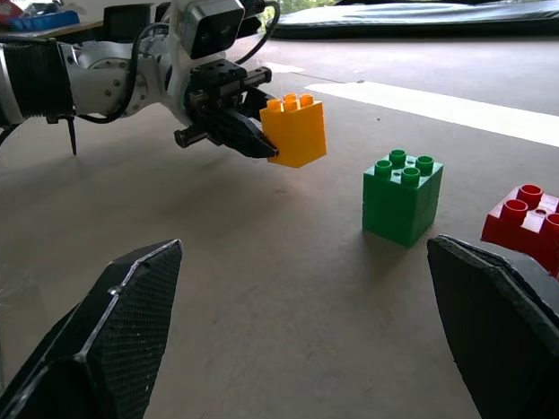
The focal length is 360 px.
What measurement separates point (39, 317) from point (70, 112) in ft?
0.636

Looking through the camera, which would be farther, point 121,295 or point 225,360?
point 225,360

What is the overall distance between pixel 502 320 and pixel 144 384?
71 millimetres

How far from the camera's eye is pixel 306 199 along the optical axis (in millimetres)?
247

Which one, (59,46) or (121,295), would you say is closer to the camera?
(121,295)

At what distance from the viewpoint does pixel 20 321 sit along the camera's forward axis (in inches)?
7.43

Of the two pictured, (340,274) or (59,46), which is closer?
(340,274)

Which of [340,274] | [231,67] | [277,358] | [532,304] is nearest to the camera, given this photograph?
[532,304]

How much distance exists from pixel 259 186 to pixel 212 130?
2.21 inches

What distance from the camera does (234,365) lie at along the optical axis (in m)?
0.151

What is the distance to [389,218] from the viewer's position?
199 mm

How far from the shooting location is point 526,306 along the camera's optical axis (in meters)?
0.063

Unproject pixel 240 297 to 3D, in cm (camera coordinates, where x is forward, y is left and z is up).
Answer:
(18.2, 2.0, -4.5)

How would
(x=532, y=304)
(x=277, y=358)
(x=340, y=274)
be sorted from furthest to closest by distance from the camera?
(x=340, y=274)
(x=277, y=358)
(x=532, y=304)

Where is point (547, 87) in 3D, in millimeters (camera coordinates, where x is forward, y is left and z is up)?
(349, -262, 119)

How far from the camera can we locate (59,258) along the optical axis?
8.92 inches

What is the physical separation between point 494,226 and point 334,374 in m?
0.100

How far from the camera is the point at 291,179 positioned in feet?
0.888

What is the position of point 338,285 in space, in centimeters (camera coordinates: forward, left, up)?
(18.1, -3.0, -3.8)

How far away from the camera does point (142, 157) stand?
329 millimetres

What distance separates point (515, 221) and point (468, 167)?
0.104 metres

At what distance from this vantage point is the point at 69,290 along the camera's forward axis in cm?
20.3

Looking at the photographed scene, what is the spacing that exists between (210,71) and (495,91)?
286mm
